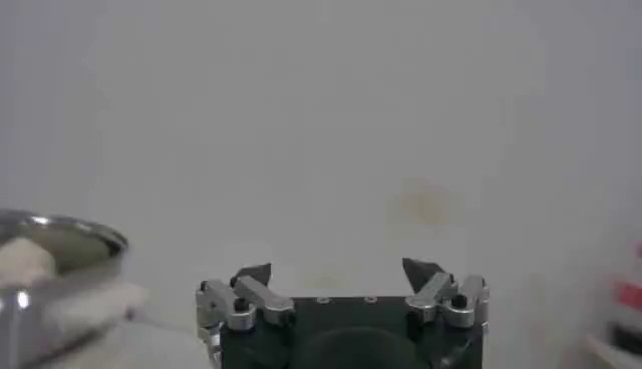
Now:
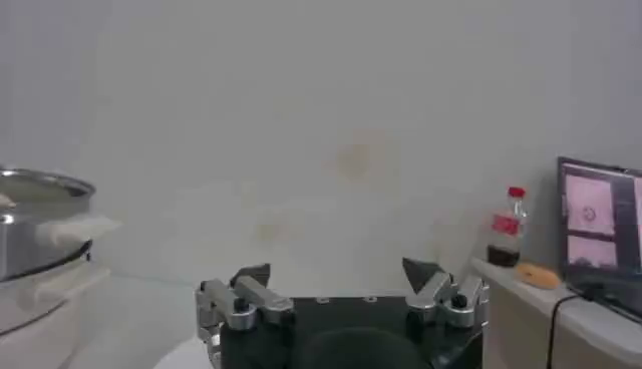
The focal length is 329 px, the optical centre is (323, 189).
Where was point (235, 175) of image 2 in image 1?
[286, 221]
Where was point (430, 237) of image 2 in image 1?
[523, 303]
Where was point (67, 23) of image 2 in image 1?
[126, 62]
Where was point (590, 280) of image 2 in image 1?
out of view
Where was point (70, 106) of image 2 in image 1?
[123, 144]
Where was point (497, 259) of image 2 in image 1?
[624, 342]
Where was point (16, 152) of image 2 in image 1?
[71, 191]
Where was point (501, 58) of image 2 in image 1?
[619, 80]
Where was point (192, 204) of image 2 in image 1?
[238, 251]
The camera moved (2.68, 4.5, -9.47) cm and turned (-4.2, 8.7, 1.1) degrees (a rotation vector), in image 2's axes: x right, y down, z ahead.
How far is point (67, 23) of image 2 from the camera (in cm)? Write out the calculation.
Match in image 1: (126, 62)
Lens distortion: small
With the camera's turn undone = (126, 62) rotated by (4.2, -8.7, -1.1) degrees = (39, 21)
Shift in x = 39 - 67 = -28 px
Pixels from centre = 39 - 323 = -284 px
Depth = (focal length * move right - pixels from centre * move ahead) / shift = (329 * 2.68 - (-284) * (-9.47)) / (-28) = (881.72 - 2689.48) / (-28) = -1807.76 / (-28) = 64.6 cm
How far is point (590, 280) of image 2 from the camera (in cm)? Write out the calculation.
Match in image 1: out of view, so can't triangulate
Estimated depth: about 64.9 cm
